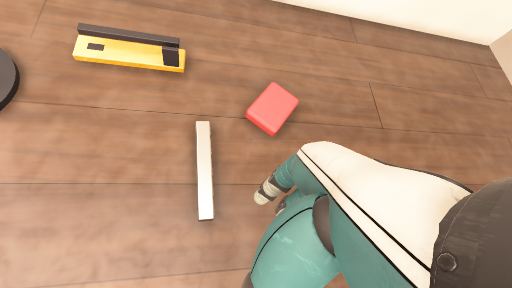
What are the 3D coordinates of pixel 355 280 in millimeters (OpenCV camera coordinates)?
(27, 37, 65)

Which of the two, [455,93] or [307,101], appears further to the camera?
[455,93]

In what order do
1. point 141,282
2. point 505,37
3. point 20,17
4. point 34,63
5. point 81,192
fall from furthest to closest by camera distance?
1. point 505,37
2. point 20,17
3. point 34,63
4. point 81,192
5. point 141,282

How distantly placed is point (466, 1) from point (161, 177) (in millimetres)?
975

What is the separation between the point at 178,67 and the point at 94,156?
229 millimetres

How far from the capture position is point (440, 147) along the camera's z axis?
622 mm

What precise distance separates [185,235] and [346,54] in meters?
0.610

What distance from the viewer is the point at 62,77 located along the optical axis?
1.449 ft

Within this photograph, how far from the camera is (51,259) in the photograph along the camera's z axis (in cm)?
33.6

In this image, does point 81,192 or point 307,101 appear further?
point 307,101

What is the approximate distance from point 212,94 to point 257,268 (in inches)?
17.75

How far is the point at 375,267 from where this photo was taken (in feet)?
0.188

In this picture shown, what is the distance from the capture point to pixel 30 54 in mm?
443

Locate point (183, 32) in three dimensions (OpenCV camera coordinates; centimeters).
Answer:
(-16.7, -25.7, 55.6)

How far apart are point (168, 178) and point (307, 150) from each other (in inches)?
13.69

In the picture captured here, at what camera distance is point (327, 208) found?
8.4 centimetres

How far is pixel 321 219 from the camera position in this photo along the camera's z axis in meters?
0.083

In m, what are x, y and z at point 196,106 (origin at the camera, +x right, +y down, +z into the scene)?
(-0.120, -0.076, 0.488)

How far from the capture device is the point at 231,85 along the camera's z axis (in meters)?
0.531

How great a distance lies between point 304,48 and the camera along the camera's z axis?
639 millimetres

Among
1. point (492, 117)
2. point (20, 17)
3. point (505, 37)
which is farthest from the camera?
point (505, 37)

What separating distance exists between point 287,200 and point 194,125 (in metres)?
0.341

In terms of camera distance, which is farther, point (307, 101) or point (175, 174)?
point (307, 101)
